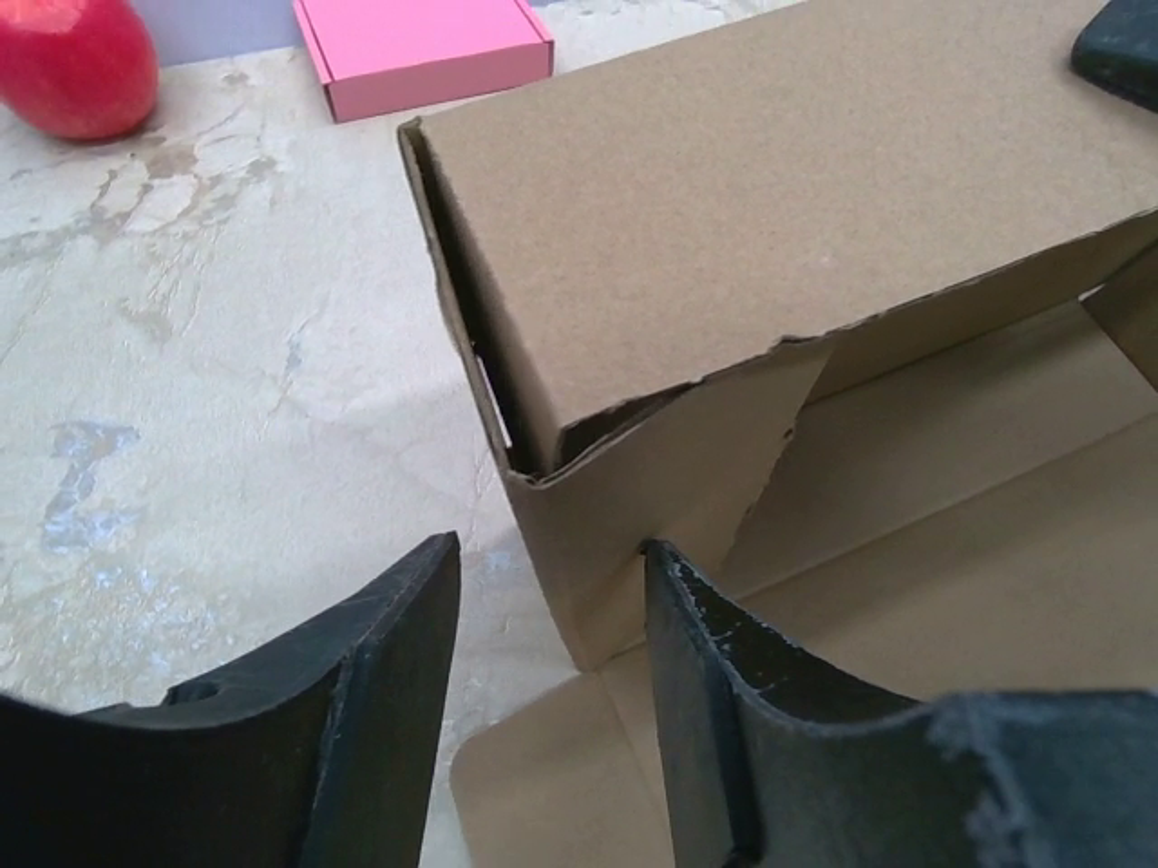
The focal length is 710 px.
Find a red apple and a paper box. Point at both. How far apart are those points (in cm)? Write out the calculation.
Red apple: pixel (78, 58), depth: about 32.0 cm
Paper box: pixel (388, 55), depth: about 37.6 cm
Difference across the image: about 13.0 cm
Depth difference = 37.6 - 32.0 = 5.6 cm
Distance = sqrt(difference across the image^2 + depth difference^2) = sqrt(13.0^2 + 5.6^2) = 14.2 cm
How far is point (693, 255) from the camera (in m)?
0.09
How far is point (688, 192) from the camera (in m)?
0.10
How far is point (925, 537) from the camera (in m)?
0.26
